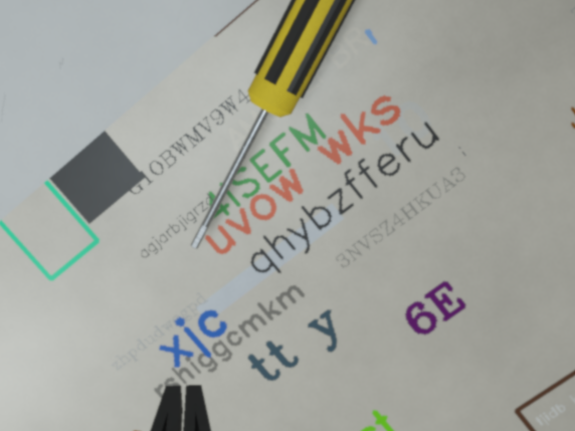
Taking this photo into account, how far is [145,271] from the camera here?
0.278 meters

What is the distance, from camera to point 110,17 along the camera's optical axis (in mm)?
256

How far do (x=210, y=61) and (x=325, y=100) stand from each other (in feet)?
0.156

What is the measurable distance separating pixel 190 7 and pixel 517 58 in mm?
126

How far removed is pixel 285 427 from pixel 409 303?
0.077m

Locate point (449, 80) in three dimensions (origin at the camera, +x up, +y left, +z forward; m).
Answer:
(0.052, -0.062, 0.262)

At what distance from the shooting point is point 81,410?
0.292 meters

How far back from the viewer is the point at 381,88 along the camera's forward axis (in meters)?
0.263

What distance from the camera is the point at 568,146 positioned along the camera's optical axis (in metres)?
0.268

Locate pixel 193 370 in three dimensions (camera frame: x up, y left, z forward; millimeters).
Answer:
(-68, 41, 288)

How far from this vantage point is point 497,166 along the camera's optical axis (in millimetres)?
270

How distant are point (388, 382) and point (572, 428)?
0.265 feet

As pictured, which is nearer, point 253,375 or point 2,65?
point 2,65

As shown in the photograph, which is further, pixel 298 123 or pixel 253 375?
pixel 253 375

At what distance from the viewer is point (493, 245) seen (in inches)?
10.89

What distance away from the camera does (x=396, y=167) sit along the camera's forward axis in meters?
0.269

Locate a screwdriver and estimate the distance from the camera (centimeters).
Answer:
(292, 60), 24.1 centimeters
